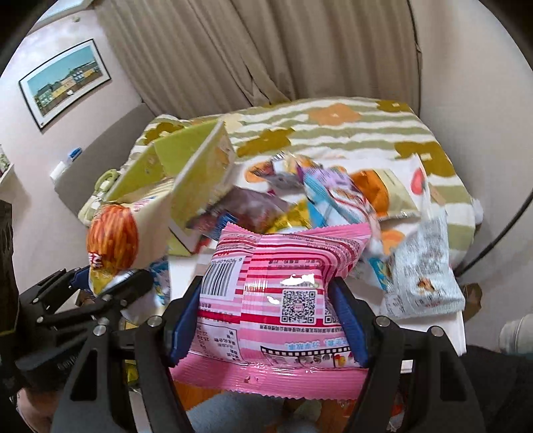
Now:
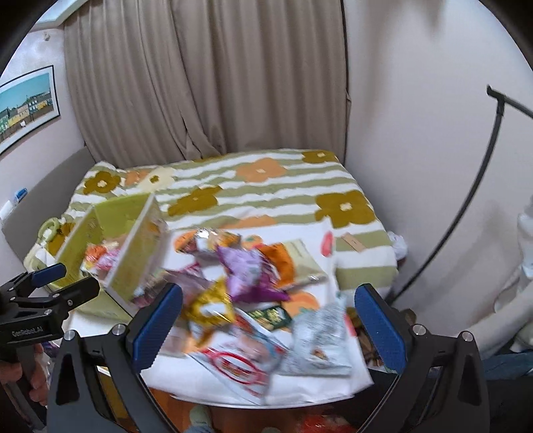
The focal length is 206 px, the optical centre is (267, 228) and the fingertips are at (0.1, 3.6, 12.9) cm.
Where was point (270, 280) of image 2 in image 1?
[361, 208]
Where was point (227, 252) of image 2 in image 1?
[311, 172]
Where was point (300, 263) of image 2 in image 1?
[394, 192]
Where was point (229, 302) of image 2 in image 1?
[312, 227]
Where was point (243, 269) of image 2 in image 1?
[331, 189]
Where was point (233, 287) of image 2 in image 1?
[318, 210]
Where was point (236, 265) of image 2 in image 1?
[323, 184]
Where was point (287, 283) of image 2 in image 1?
[378, 216]
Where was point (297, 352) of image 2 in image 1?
[400, 284]
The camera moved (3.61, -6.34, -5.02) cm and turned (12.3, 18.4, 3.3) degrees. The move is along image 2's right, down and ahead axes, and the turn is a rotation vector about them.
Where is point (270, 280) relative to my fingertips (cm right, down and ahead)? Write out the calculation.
Match in image 1: (361, 208)
Lens distortion: too large to triangulate
Depth ≈ 36.5 cm
Right of the camera ≈ 0.6 cm
Down from the camera ≈ 9.6 cm
From the fingertips = (right, down, depth) - fingertips = (0.6, 9.6, 36.5) - (0.1, 3.6, 12.9) = (0.5, 6.0, 23.6) cm
Between the fingers? no
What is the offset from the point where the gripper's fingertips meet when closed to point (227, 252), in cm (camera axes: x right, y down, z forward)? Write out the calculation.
Match in image 1: (311, 172)
Lens distortion: too large to triangulate
Depth ≈ 36.5 cm
Right of the camera ≈ -7.2 cm
Down from the camera ≈ 4.5 cm
From the fingertips = (right, down, depth) - fingertips = (-7.2, 4.5, 36.5) - (0.1, 3.6, 12.9) = (-7.3, 0.9, 23.6) cm
Between the fingers? no
